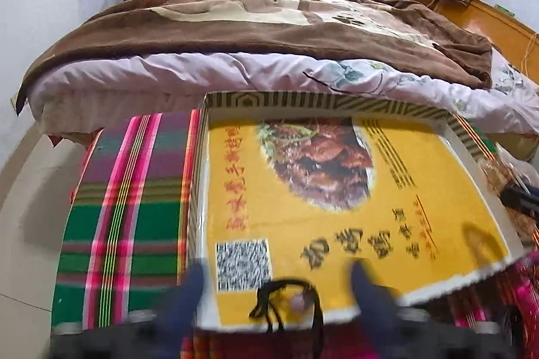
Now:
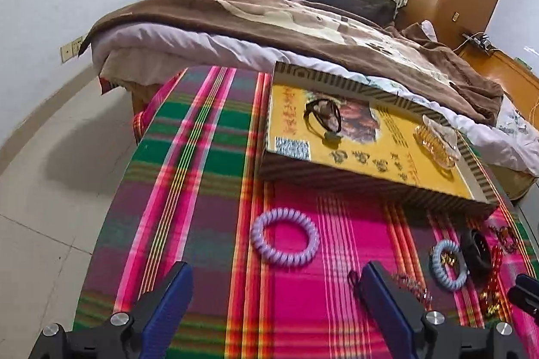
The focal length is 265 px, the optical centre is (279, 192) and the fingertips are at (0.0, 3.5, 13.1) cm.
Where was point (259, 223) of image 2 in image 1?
out of view
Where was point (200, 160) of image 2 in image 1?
[121, 315]
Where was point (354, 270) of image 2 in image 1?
out of view
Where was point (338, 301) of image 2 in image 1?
out of view
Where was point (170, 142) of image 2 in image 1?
[83, 288]
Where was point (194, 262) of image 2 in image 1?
out of view
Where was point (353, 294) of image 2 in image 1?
out of view
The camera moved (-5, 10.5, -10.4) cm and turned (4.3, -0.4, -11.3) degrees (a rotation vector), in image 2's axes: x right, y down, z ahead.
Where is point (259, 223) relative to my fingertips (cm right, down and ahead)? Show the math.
In image 1: out of view, so can't triangulate
Depth by eye ≈ 20.5 cm
Right of the camera = (x - centre x) · depth / focal length = (259 - 279) · 20.5 / 265 = -1.5 cm
Down from the camera = (y - centre y) · depth / focal length = (223 - 192) · 20.5 / 265 = 2.4 cm
From the fingertips = (right, down, depth) - fingertips = (-1.5, 2.4, 20.5) - (0.0, 3.5, 13.1) = (-1.5, -1.1, 7.4) cm
Would closing now pinch that exact spot? no
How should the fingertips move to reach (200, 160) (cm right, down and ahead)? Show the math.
In image 1: (121, 315)
Lens distortion: too large to triangulate
Depth by eye ≈ 24.5 cm
Right of the camera ≈ -7.6 cm
Down from the camera ≈ -3.1 cm
From the fingertips = (right, down, depth) - fingertips = (-7.6, -3.1, 24.5) - (0.0, 3.5, 13.1) = (-7.6, -6.6, 11.4) cm
Would closing now pinch that exact spot? no
